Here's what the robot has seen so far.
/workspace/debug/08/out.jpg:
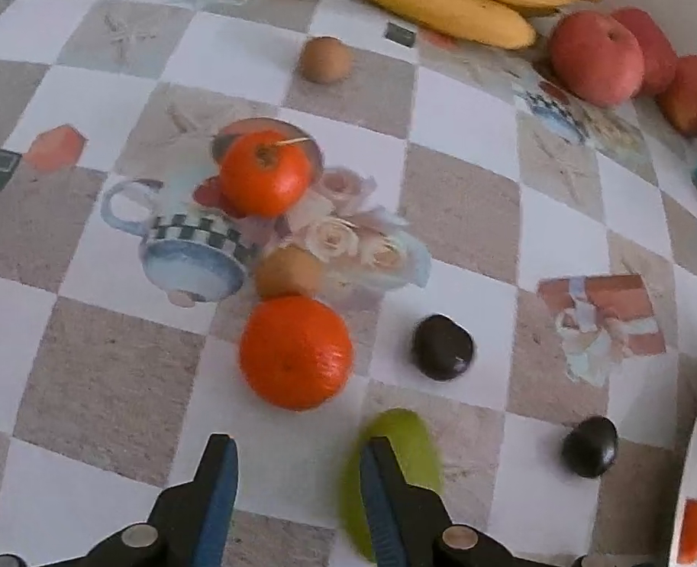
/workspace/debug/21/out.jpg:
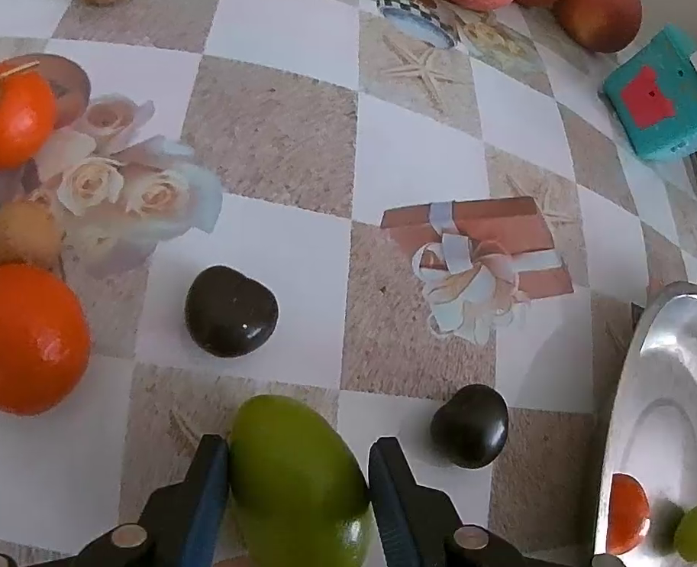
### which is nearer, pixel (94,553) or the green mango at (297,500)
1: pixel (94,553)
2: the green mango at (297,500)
1

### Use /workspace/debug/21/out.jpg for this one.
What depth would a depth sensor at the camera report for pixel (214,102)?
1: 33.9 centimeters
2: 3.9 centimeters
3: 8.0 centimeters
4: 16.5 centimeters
4

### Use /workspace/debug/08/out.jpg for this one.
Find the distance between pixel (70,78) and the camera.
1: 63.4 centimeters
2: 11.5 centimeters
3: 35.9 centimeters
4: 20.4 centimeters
4

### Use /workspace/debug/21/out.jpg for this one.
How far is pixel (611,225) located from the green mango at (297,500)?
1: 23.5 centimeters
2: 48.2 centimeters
1

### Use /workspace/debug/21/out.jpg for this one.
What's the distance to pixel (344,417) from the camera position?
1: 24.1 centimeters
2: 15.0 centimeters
2

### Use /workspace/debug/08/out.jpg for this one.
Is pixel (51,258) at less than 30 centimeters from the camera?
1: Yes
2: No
1

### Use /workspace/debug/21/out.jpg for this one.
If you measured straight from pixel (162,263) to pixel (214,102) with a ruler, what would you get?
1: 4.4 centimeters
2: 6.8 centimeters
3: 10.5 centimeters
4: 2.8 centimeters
2

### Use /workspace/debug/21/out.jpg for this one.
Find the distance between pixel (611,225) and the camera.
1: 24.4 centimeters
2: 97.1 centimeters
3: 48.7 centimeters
1

